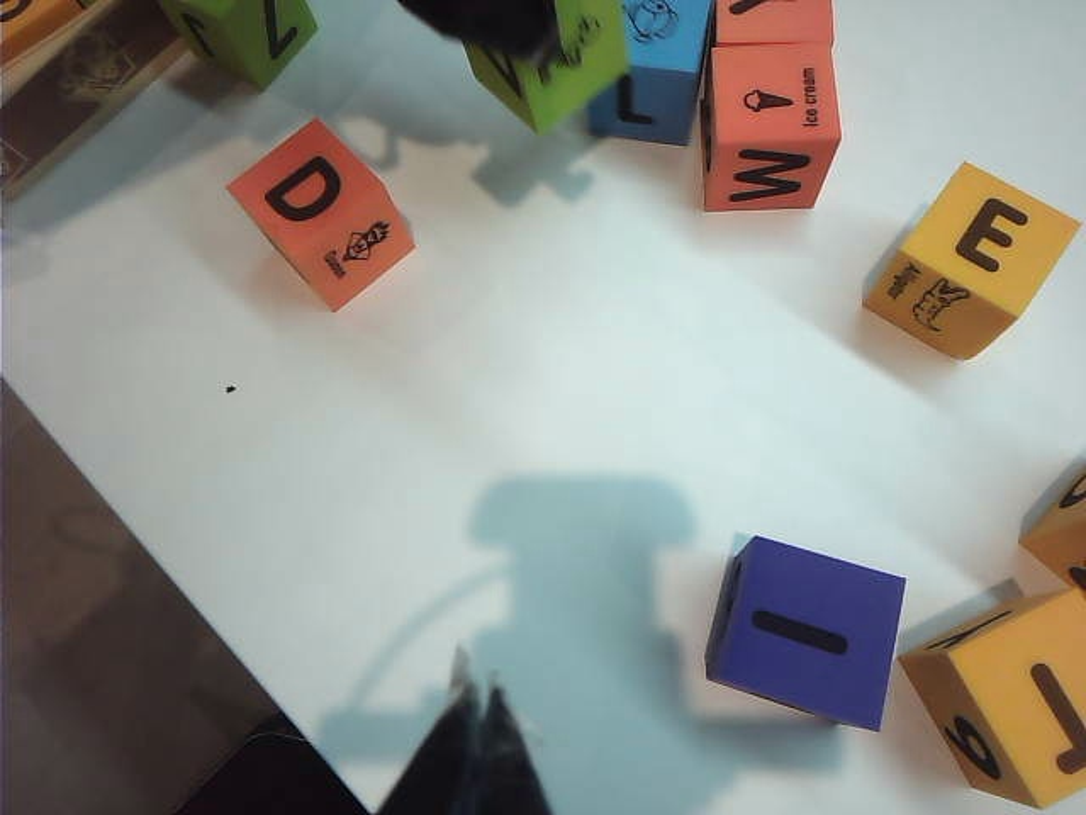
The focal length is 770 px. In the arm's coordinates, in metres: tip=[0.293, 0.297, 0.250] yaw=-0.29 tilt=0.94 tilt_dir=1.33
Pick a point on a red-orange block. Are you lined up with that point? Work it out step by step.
Red-orange block: pixel (311, 194)
Spot straight below the gripper: (574, 715)
Error right in the picture ~ -0.111 m
Error up in the picture ~ 0.203 m
Picture right, in the arm's axes = (cos(yaw), sin(yaw)) = (cos(-0.29), sin(-0.29)) = (0.958, -0.286)
Picture up, in the arm's axes = (-sin(yaw), cos(yaw)) = (0.286, 0.958)
Move = error right * picture right + error up * picture up = -0.111 * (0.958, -0.286) + 0.203 * (0.286, 0.958) = (-0.048, 0.226) m
Goal = tip + move = (0.293, 0.297) + (-0.048, 0.226) = (0.245, 0.523) m
Length of the move = sqrt((-0.048)**2 + 0.226**2) = 0.231 m
Lined up (within 0.02 m)? 0.231 >= 0.02, so no
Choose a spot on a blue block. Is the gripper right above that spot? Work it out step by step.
Blue block: pixel (805, 623)
Spot straight below the gripper: (574, 715)
Error right in the picture ~ 0.080 m
Error up in the picture ~ 0.029 m
Picture right, in the arm's axes = (cos(yaw), sin(yaw)) = (cos(-0.29), sin(-0.29)) = (0.958, -0.286)
Picture up, in the arm's axes = (-sin(yaw), cos(yaw)) = (0.286, 0.958)
Move = error right * picture right + error up * picture up = 0.080 * (0.958, -0.286) + 0.029 * (0.286, 0.958) = (0.085, 0.005) m
Goal = tip + move = (0.293, 0.297) + (0.085, 0.005) = (0.378, 0.302) m
Length of the move = sqrt(0.085**2 + 0.005**2) = 0.085 m
Lined up (within 0.02 m)? 0.085 >= 0.02, so no
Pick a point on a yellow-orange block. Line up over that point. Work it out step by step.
Yellow-orange block: pixel (978, 255)
Spot straight below the gripper: (574, 715)
Error right in the picture ~ 0.156 m
Error up in the picture ~ 0.166 m
Picture right, in the arm's axes = (cos(yaw), sin(yaw)) = (cos(-0.29), sin(-0.29)) = (0.958, -0.286)
Picture up, in the arm's axes = (-sin(yaw), cos(yaw)) = (0.286, 0.958)
Move = error right * picture right + error up * picture up = 0.156 * (0.958, -0.286) + 0.166 * (0.286, 0.958) = (0.197, 0.114) m
Goal = tip + move = (0.293, 0.297) + (0.197, 0.114) = (0.490, 0.411) m
Length of the move = sqrt(0.197**2 + 0.114**2) = 0.228 m
Lined up already (within 0.02 m)? 0.228 >= 0.02, so no
